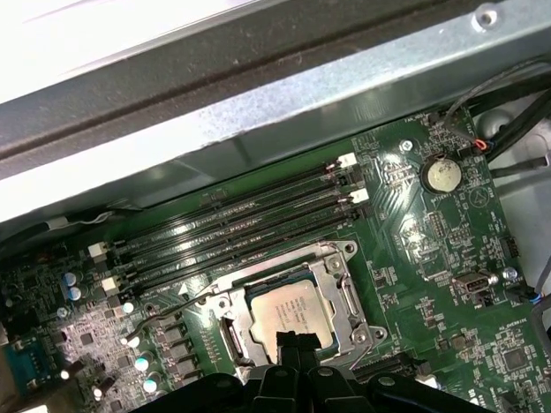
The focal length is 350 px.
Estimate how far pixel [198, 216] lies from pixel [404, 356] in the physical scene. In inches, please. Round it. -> 6 inches
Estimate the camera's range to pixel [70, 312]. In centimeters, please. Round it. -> 21 centimeters
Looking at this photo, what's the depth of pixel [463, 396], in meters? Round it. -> 0.21 meters
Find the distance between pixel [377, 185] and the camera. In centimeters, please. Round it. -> 21 centimeters
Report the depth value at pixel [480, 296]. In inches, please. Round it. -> 8 inches
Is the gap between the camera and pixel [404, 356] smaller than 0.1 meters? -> No
